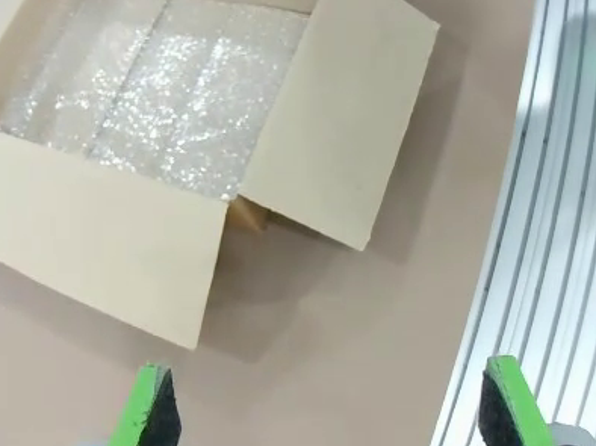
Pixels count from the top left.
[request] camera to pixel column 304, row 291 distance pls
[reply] ~19.7 in
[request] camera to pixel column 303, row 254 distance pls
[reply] ~20.1 in
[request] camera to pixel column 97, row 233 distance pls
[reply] ~18.3 in
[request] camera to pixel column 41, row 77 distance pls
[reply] ~23.7 in
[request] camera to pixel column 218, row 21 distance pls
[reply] ~23.1 in
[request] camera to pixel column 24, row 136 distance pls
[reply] ~23.2 in
